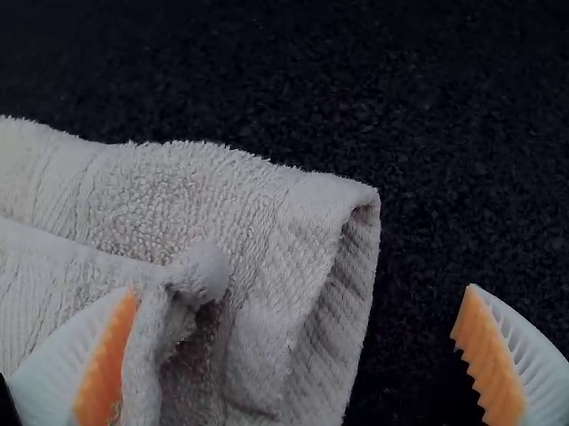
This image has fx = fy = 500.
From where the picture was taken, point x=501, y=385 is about 0.090 metres away.
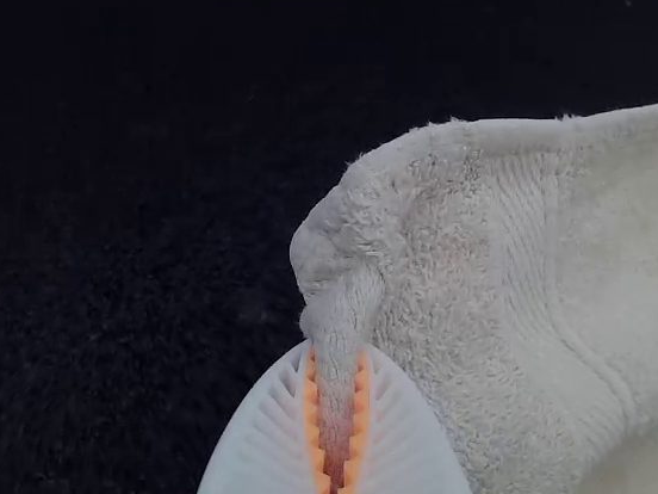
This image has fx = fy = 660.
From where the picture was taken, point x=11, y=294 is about 0.215 metres away.
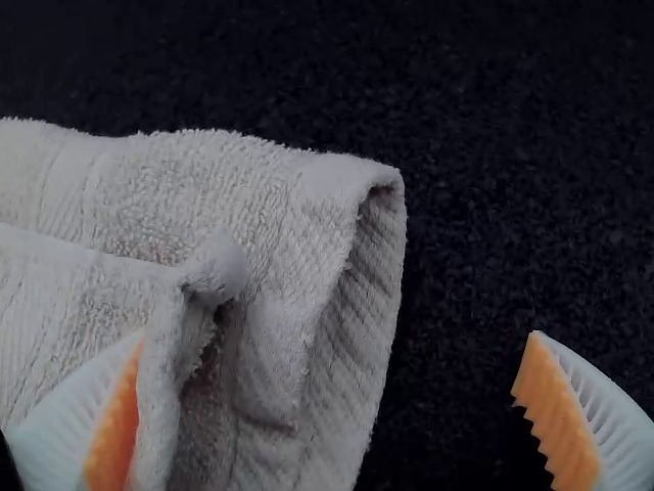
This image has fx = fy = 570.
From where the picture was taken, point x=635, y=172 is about 0.124 metres away.
